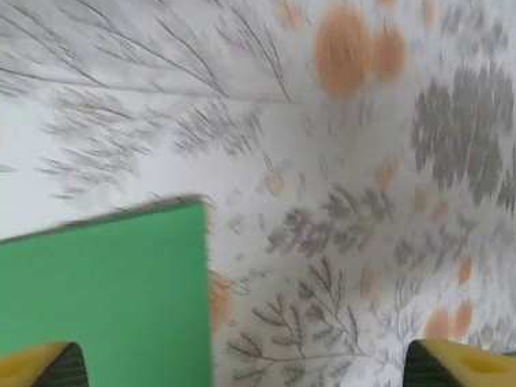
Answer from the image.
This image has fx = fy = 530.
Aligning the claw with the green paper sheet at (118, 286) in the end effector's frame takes 0.045 m to the left and 0.053 m down.
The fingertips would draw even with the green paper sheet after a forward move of 0.089 m.
